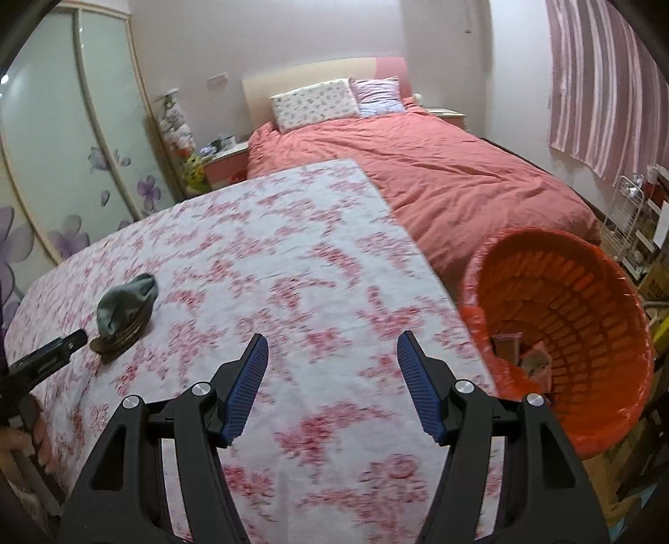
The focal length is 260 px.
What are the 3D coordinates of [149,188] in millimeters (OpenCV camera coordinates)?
(-1425, -647, 1532)

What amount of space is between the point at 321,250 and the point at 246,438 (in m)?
0.191

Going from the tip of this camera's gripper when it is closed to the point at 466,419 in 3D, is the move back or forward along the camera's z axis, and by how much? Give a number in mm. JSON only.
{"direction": "back", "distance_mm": 70}

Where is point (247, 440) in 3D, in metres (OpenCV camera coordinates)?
(-0.059, 0.112, 0.139)

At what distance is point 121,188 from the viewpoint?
3.885ft

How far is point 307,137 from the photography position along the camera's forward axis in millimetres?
1551

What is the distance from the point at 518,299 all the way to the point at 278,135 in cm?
182.4

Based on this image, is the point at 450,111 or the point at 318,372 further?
the point at 450,111

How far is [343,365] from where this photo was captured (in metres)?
0.174

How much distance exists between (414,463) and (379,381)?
2.45 inches

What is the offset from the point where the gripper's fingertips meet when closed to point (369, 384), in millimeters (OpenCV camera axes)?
(22, 38, 32)

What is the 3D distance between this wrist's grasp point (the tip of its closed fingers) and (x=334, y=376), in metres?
0.053

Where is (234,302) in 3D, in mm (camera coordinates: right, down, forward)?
(-95, 28, 231)

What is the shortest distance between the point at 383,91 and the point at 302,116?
0.752 metres

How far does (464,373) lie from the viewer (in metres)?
0.153

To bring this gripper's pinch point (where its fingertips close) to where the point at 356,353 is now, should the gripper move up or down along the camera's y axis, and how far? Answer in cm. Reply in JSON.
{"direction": "down", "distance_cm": 2.1}

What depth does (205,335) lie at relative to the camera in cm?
20.7

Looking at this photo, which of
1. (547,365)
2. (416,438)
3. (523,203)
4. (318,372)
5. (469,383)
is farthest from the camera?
(523,203)

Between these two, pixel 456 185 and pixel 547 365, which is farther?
pixel 456 185

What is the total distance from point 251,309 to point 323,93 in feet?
6.832

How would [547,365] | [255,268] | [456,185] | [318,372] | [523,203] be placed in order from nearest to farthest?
[318,372], [255,268], [547,365], [523,203], [456,185]

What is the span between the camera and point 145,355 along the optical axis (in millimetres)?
195

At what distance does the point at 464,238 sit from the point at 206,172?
1.960m

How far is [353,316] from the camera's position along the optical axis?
20.4 cm

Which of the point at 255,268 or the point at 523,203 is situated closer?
the point at 255,268

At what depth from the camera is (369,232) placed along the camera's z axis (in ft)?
0.918

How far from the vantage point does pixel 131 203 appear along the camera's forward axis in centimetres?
127.8
